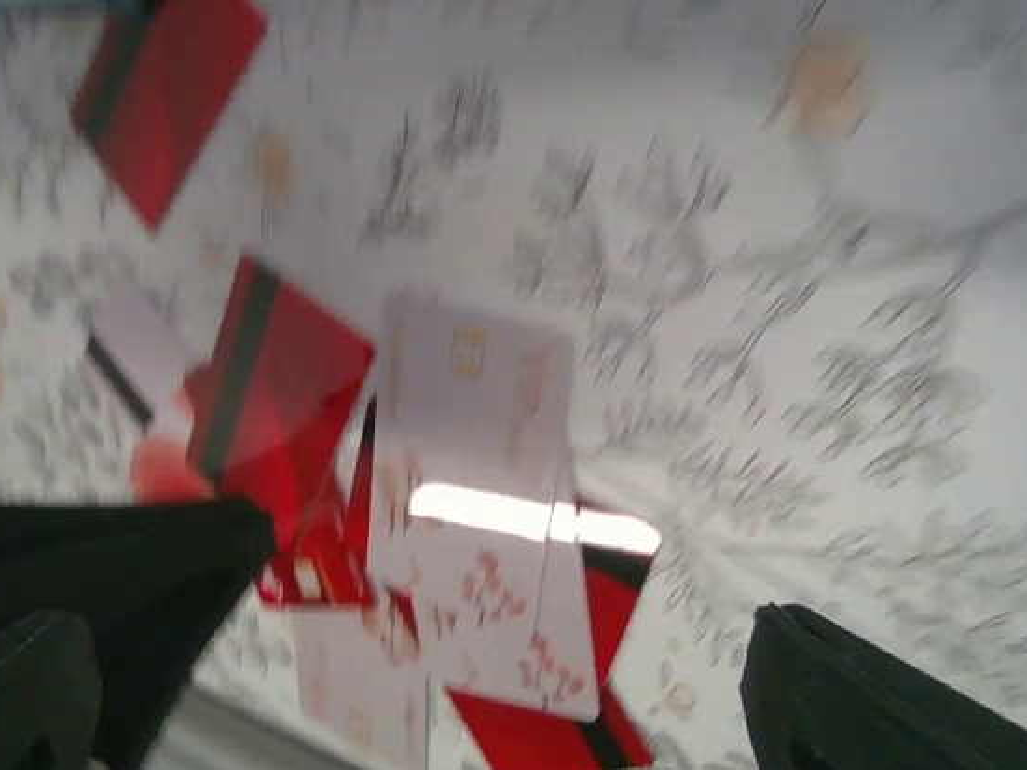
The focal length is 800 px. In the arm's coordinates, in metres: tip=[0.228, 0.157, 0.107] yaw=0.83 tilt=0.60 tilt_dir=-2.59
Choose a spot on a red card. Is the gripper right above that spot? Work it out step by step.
Red card: pixel (174, 51)
Going straight down, the gripper lands at: (686, 410)
Error right in the picture ~ -0.153 m
Error up in the picture ~ 0.083 m
Picture right, in the arm's axes = (cos(yaw), sin(yaw)) = (cos(0.83), sin(0.83)) = (0.675, 0.738)
Picture up, in the arm's axes = (-sin(yaw), cos(yaw)) = (-0.738, 0.675)
Move = error right * picture right + error up * picture up = -0.153 * (0.675, 0.738) + 0.083 * (-0.738, 0.675) = (-0.165, -0.057) m
New position = tip + move = (0.228, 0.157) + (-0.165, -0.057) = (0.063, 0.100) m
Distance to move = sqrt((-0.165)**2 + (-0.057)**2) = 0.175 m
Lined up (within 0.02 m)? 0.175 >= 0.02, so no
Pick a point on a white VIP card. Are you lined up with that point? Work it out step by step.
White VIP card: pixel (356, 647)
Going straight down, the gripper lands at: (686, 410)
Error right in the picture ~ -0.099 m
Error up in the picture ~ -0.102 m
Picture right, in the arm's axes = (cos(yaw), sin(yaw)) = (cos(0.83), sin(0.83)) = (0.675, 0.738)
Picture up, in the arm's axes = (-sin(yaw), cos(yaw)) = (-0.738, 0.675)
Move = error right * picture right + error up * picture up = -0.099 * (0.675, 0.738) + (-0.102) * (-0.738, 0.675) = (0.008, -0.142) m
New position = tip + move = (0.228, 0.157) + (0.008, -0.142) = (0.236, 0.015) m
Distance to move = sqrt(0.008**2 + (-0.142)**2) = 0.142 m
Lined up (within 0.02 m)? 0.142 >= 0.02, so no
